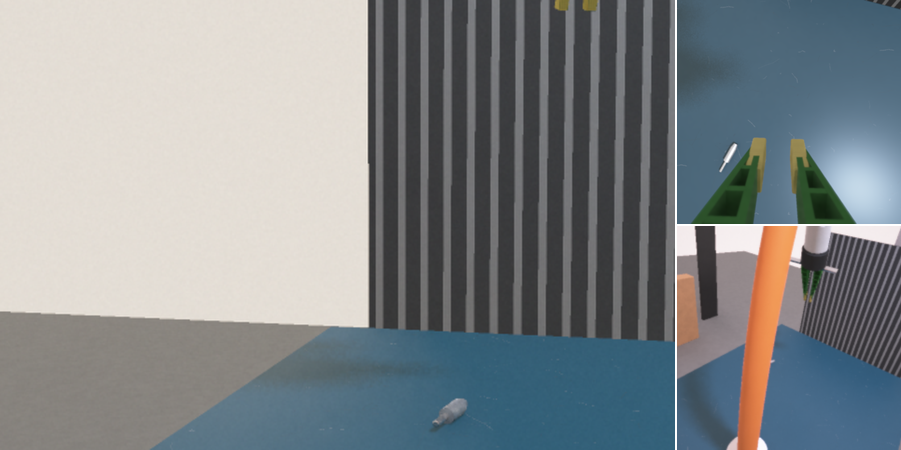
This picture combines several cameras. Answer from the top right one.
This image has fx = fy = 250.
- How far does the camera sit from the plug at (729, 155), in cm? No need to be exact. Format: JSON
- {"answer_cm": 36}
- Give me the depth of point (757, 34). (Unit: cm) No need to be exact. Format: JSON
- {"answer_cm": 38}
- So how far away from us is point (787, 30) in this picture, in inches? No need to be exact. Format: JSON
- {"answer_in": 15}
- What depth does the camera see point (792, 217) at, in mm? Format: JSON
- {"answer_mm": 365}
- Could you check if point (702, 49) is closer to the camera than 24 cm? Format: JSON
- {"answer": false}
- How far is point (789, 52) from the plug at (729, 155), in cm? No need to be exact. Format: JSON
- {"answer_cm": 18}
